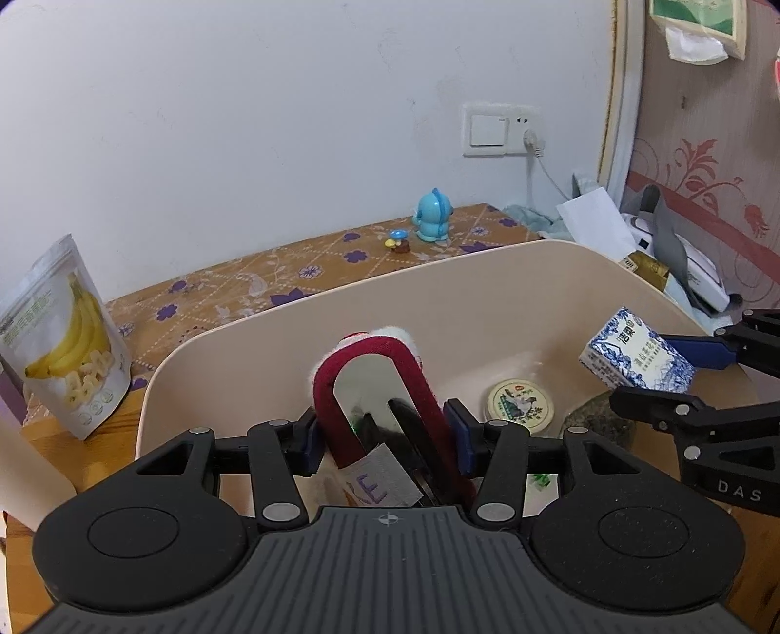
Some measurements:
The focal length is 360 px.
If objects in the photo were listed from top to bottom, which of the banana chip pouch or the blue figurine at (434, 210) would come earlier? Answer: The blue figurine
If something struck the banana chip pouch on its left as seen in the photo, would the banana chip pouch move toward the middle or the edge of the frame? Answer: The middle
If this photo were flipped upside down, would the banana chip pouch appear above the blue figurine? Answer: Yes
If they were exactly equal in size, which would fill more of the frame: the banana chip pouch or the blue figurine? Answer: The banana chip pouch
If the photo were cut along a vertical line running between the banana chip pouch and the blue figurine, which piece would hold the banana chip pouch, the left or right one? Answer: Left
